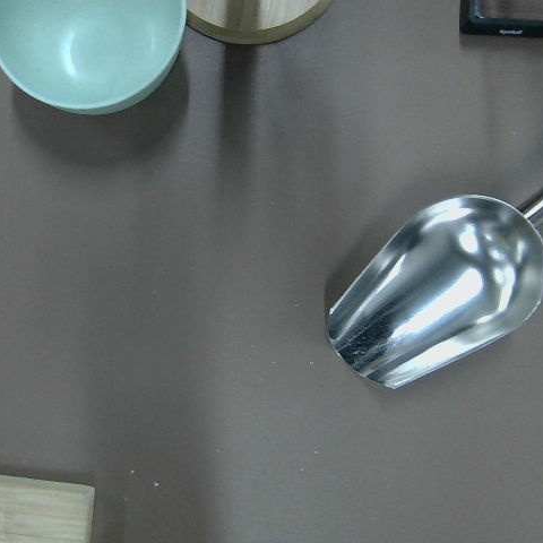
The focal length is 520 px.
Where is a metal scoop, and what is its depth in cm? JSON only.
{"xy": [459, 277], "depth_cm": 35.5}
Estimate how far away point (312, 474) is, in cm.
37.7
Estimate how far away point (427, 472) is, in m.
0.373
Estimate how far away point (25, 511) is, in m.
0.370
